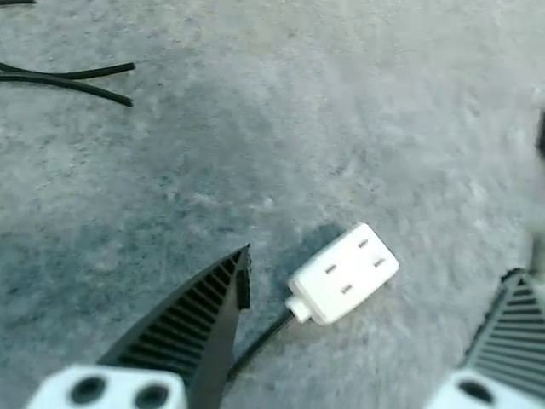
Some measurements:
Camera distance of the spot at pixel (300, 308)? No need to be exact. 21 cm.
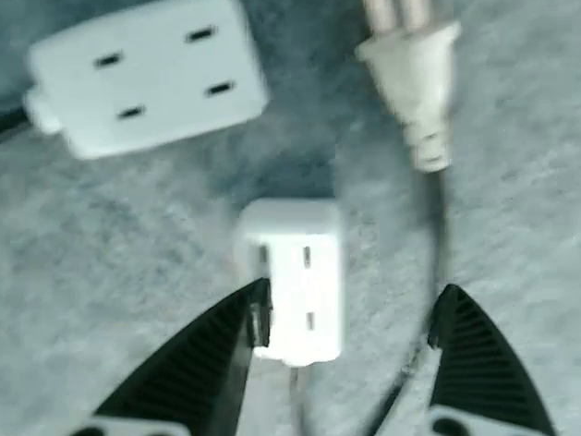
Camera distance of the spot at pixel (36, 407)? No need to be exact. 16 cm.
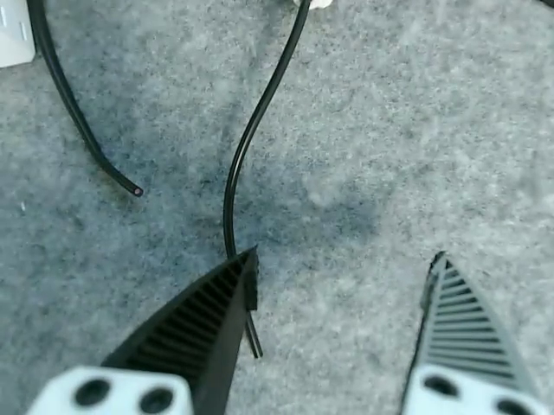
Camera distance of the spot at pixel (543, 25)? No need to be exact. 16 cm.
